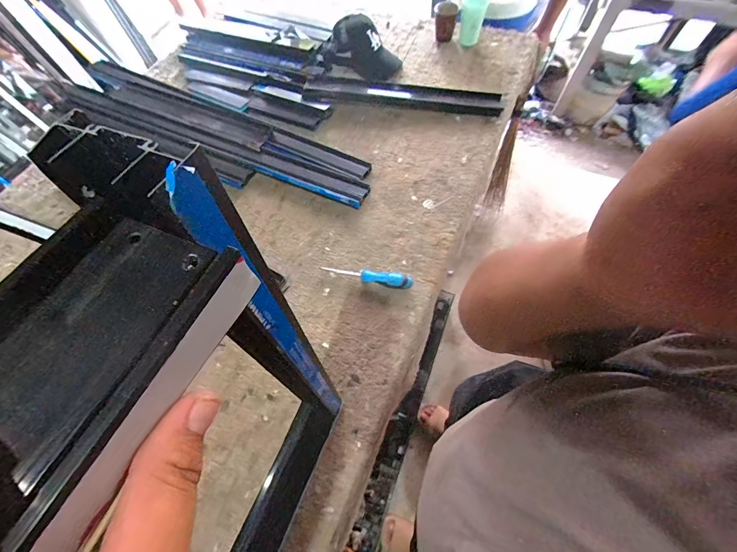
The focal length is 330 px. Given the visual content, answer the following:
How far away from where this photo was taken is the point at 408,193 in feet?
2.75

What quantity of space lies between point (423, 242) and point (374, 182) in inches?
8.67

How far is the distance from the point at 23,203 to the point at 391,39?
1.22 meters

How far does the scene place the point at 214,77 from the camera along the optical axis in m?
1.07

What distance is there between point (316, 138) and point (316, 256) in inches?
14.94

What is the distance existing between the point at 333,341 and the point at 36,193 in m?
0.96

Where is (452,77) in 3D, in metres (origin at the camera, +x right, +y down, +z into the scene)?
(0.260, -0.616, 1.024)

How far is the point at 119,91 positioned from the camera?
1.08m

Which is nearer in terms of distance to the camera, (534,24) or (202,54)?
(202,54)

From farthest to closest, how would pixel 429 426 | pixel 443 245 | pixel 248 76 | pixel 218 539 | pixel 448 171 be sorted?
1. pixel 429 426
2. pixel 248 76
3. pixel 448 171
4. pixel 443 245
5. pixel 218 539

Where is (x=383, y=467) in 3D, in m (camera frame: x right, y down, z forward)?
(0.050, 0.653, 1.123)

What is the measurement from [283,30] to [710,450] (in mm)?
1383

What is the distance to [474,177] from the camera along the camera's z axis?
85.2 centimetres

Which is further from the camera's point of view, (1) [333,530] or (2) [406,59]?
(2) [406,59]

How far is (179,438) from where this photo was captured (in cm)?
11.2

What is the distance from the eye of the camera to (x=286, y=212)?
850mm

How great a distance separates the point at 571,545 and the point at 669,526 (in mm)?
53

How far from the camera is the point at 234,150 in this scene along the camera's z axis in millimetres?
914

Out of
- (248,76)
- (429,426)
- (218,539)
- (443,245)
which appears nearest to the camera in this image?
(218,539)

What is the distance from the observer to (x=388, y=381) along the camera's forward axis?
0.64 m

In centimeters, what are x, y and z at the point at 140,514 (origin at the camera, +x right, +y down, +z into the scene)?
(-6.7, 7.0, 9.7)

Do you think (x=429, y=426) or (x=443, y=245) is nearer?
(x=443, y=245)

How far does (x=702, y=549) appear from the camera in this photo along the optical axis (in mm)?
151
